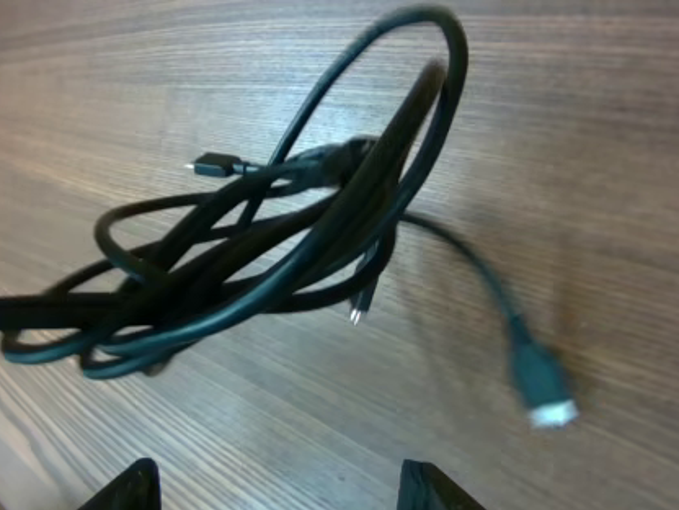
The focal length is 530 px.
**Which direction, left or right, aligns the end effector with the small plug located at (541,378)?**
Measured against the claw, the small plug located at (541,378) lies right.

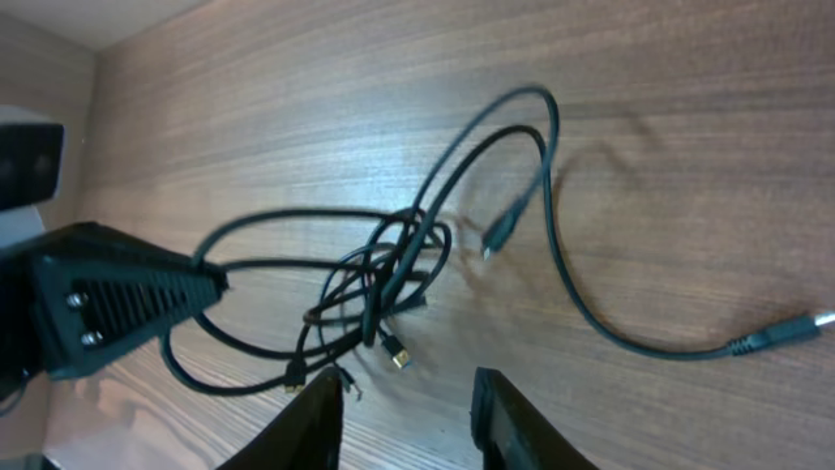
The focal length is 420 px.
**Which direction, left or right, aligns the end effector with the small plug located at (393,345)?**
Measured against the claw, the small plug located at (393,345) lies left.

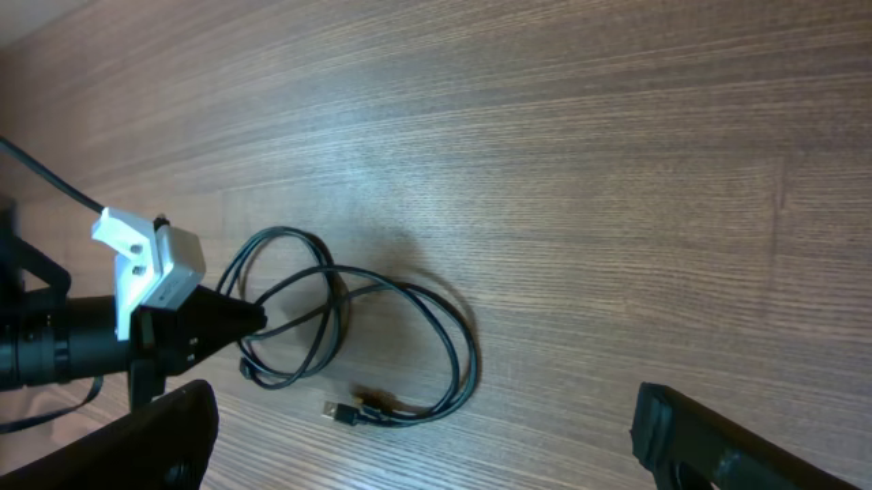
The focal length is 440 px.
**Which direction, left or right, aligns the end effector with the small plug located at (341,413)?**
Measured against the claw, the small plug located at (341,413) lies left.

